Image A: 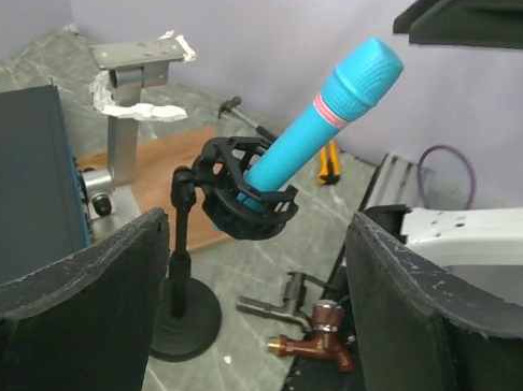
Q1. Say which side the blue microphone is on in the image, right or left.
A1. Right

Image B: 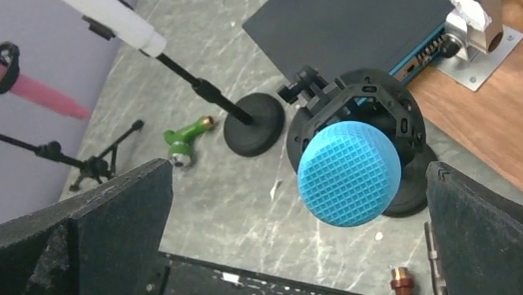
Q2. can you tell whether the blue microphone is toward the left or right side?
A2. Right

